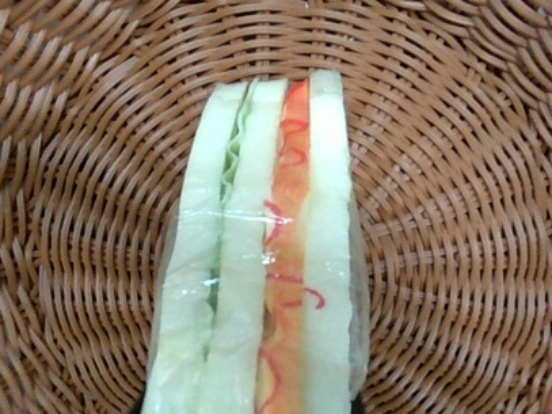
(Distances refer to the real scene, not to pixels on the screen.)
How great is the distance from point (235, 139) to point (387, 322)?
0.101 meters

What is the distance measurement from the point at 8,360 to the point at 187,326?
0.410ft

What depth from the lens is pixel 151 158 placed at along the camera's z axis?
212mm

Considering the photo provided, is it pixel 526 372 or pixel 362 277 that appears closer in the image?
pixel 362 277

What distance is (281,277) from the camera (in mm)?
136

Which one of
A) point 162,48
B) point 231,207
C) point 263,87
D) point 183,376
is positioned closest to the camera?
point 183,376

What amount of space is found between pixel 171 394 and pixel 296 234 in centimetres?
5.1

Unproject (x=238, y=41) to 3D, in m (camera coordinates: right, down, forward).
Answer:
(-0.014, -0.062, 0.205)

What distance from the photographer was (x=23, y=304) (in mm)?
223

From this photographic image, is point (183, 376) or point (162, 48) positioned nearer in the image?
point (183, 376)

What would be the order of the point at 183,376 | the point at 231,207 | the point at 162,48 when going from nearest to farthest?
the point at 183,376 → the point at 231,207 → the point at 162,48

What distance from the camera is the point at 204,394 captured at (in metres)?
0.121

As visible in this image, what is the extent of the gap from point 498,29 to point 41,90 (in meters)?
0.167

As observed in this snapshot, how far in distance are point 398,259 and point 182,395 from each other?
0.114m

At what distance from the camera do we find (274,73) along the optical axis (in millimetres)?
205

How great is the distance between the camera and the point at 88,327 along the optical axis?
0.731 ft

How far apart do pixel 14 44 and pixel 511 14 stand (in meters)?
0.168

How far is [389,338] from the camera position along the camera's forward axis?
8.37 inches

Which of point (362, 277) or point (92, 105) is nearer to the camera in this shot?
point (362, 277)

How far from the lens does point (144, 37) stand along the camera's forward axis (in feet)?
0.677

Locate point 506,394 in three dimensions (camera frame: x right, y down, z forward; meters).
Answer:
(0.096, 0.078, 0.211)

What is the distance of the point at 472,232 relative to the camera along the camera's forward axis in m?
0.203

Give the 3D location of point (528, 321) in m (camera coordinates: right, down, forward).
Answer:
(0.102, 0.046, 0.205)
